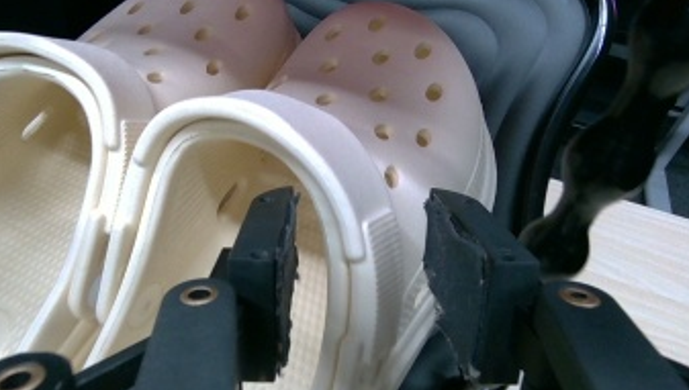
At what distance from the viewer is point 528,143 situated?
234 millimetres

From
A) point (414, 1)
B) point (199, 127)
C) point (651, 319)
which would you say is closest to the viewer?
point (199, 127)

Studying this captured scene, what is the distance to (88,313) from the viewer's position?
0.146m

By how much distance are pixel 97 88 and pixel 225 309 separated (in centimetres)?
10.1

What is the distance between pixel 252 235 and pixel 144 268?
0.258 ft

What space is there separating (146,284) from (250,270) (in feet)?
0.293

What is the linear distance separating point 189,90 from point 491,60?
17.4 cm

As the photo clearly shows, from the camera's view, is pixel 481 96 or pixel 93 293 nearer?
pixel 93 293

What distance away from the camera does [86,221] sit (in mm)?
136

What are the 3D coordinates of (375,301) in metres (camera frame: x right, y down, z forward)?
(0.008, 0.027, 0.114)

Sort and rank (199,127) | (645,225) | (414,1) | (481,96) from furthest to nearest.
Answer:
(645,225) → (414,1) → (481,96) → (199,127)

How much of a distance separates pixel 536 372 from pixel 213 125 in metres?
0.089

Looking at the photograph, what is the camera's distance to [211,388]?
5.1 centimetres

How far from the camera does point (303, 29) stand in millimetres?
275

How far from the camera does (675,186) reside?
154.5cm

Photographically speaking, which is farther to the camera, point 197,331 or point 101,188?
point 101,188

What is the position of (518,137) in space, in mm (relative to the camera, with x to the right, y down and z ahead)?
(91, -30, 237)

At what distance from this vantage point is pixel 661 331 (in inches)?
13.73

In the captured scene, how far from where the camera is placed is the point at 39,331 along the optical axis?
0.467ft

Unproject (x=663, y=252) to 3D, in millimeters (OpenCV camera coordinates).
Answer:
(289, 52, 416)

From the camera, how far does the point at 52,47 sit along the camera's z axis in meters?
0.133

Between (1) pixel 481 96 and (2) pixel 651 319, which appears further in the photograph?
(2) pixel 651 319

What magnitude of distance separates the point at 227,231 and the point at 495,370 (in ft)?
0.419
